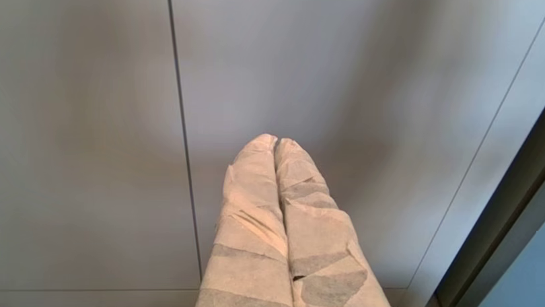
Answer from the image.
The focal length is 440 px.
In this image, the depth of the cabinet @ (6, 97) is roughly 54 cm.
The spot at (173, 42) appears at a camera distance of 53 cm.
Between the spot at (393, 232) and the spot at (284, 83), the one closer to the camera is the spot at (284, 83).
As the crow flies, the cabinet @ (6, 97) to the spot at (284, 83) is 36 cm.
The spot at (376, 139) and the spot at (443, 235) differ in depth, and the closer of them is the spot at (376, 139).
